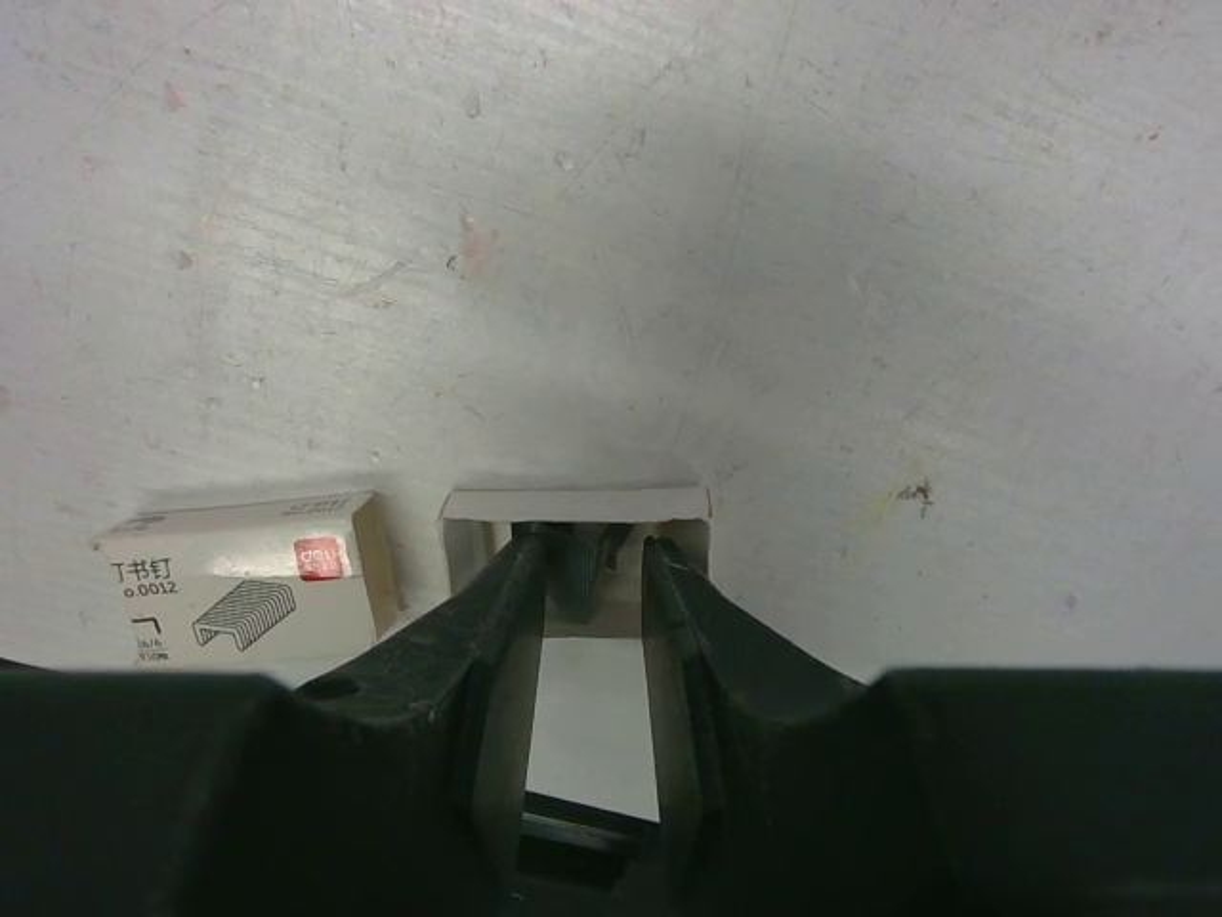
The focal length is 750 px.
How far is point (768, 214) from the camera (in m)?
0.13
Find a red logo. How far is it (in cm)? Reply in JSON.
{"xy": [319, 554], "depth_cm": 14.2}
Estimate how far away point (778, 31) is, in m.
0.12
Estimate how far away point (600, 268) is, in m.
0.14
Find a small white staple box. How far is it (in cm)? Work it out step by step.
Position in the image: (231, 587)
Endpoints: (116, 599), (390, 572)
Apparent size = sqrt((390 - 116)^2 + (599 - 572)^2) = 275 px
Physical size ≈ 5.2 cm
Depth = focal length * physical size / apparent size = 750 * 5.2 / 275 = 14.2 cm
